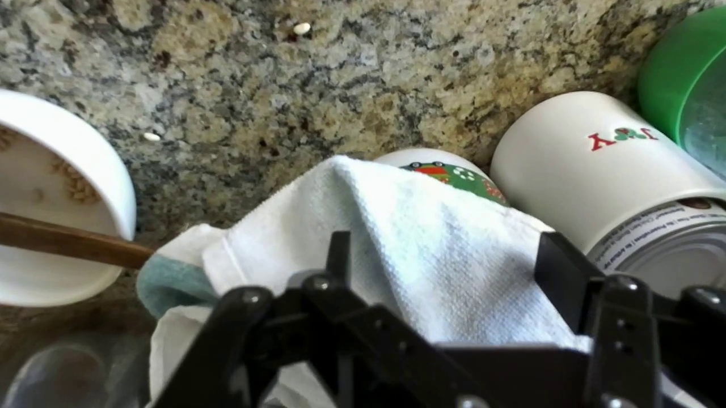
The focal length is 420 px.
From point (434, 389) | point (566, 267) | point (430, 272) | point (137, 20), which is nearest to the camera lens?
point (434, 389)

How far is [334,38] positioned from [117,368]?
235 millimetres

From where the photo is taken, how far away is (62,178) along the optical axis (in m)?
0.253

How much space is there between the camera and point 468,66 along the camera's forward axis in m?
0.247

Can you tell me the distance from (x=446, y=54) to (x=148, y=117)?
0.590 ft

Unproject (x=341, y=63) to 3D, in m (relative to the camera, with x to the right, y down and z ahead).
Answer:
(-0.014, -0.082, 0.240)

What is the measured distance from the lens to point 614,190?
194 millimetres

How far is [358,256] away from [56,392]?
19.7 cm

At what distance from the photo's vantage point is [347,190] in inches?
6.76

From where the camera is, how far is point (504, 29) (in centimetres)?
23.7

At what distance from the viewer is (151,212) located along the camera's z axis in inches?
11.10

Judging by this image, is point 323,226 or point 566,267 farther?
point 323,226

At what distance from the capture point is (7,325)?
33.7 cm

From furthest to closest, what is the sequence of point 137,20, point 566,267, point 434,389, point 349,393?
point 137,20 > point 566,267 > point 349,393 > point 434,389

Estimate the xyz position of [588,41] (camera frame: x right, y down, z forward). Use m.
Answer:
(0.131, -0.097, 0.246)

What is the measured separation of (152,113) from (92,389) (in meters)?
0.163

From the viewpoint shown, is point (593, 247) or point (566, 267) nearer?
point (566, 267)

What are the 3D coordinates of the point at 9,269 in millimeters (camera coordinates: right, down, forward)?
(-209, 38, 244)

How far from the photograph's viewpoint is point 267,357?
113 mm

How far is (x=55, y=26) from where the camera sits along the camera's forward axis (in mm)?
217

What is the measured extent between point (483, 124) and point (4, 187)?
0.299 m

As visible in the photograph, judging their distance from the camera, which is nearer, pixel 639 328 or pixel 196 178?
pixel 639 328

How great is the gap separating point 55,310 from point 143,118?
0.187 metres
